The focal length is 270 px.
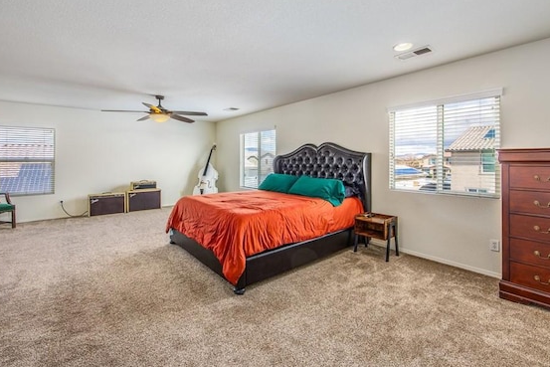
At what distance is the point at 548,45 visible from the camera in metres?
2.56

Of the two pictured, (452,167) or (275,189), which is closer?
(452,167)

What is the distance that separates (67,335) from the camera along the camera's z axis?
6.54 ft

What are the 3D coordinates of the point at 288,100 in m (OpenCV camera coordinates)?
(0.26, -1.56, 5.11)

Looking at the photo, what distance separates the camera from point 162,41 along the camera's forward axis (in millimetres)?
2607

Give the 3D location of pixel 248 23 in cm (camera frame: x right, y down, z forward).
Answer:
(-23, -136, 227)

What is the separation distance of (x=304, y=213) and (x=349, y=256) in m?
0.93

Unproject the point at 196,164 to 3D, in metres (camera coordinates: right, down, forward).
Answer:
(-2.19, -0.54, 7.60)

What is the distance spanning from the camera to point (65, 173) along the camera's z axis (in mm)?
5716

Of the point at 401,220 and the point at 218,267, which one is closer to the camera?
the point at 218,267

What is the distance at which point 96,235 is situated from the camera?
4.47 m

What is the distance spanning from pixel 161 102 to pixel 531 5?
5.18 m

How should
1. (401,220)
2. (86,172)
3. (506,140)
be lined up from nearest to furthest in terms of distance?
(506,140)
(401,220)
(86,172)

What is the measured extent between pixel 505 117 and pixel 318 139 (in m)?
2.54

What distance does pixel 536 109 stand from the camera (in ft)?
8.67

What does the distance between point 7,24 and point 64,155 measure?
410 centimetres

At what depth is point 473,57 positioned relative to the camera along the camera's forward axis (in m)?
2.99

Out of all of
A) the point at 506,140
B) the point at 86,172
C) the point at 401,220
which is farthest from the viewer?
the point at 86,172

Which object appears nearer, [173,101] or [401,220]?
[401,220]

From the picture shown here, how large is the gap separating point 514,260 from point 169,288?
316 cm

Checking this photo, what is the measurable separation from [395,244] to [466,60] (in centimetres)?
233

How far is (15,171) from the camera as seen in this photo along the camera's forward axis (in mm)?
5277

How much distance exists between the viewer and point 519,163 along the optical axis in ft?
7.78
